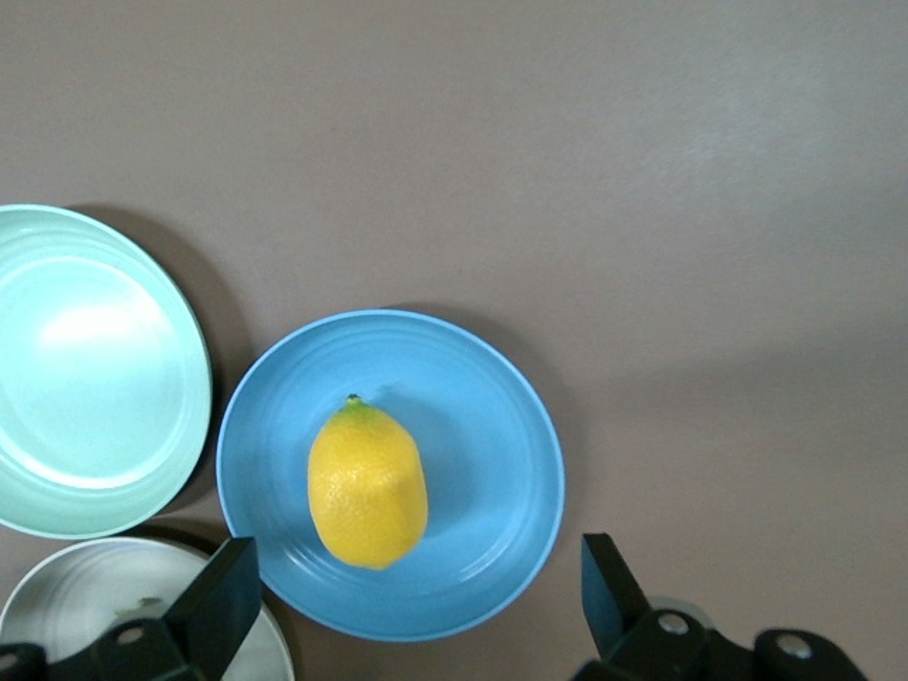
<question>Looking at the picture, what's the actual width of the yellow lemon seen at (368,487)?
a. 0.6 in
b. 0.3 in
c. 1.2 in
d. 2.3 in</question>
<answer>d</answer>
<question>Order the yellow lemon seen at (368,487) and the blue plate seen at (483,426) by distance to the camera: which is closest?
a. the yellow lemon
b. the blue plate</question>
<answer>a</answer>
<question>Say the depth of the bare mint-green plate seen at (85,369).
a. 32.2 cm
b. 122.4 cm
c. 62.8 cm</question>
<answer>a</answer>
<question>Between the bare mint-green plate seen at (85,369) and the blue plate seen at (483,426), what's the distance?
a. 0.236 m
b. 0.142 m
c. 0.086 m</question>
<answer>a</answer>
